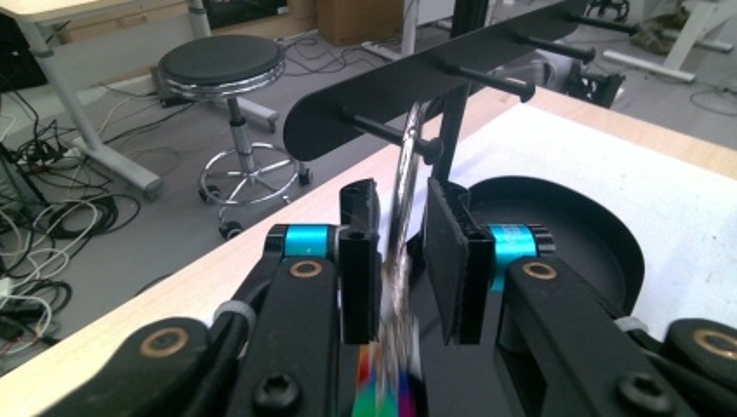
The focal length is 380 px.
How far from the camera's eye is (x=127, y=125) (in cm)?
166.6

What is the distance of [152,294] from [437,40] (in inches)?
96.31

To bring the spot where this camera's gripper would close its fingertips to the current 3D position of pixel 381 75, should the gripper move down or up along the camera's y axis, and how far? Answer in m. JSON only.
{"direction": "up", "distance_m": 0.058}

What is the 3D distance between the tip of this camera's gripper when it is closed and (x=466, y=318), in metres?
0.036

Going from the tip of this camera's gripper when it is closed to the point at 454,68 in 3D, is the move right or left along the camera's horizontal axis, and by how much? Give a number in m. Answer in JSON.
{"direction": "right", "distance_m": 0.030}

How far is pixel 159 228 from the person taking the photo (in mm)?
1211

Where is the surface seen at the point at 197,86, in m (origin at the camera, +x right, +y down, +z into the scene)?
(-0.399, -0.286, 0.874)

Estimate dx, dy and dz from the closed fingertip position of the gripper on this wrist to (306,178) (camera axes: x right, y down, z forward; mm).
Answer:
(-235, -119, 1264)

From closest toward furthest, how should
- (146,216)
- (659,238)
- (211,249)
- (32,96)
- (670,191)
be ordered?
(659,238), (670,191), (211,249), (146,216), (32,96)

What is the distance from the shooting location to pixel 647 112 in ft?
6.035

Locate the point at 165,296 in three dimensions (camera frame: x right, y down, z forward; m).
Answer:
(-0.167, 0.072, 0.310)

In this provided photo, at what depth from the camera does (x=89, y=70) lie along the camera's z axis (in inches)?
52.04

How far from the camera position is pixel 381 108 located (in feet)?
0.490

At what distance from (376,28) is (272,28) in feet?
2.190

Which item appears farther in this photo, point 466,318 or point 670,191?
point 670,191

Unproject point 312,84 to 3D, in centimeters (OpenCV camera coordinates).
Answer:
(-30.2, -66.3, 200.8)

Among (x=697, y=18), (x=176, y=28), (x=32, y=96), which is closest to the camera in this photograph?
(x=176, y=28)

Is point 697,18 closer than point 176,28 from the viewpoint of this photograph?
No

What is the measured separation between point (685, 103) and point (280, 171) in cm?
205.3

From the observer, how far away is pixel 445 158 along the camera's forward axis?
9.41 inches

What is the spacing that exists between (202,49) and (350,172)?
2.561 ft

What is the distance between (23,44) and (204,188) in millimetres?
1357

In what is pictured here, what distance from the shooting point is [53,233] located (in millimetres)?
1187

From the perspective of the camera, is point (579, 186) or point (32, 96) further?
point (32, 96)

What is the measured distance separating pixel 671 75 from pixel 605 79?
84.2 centimetres

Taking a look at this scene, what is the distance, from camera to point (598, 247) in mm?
332

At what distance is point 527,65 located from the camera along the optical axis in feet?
5.688
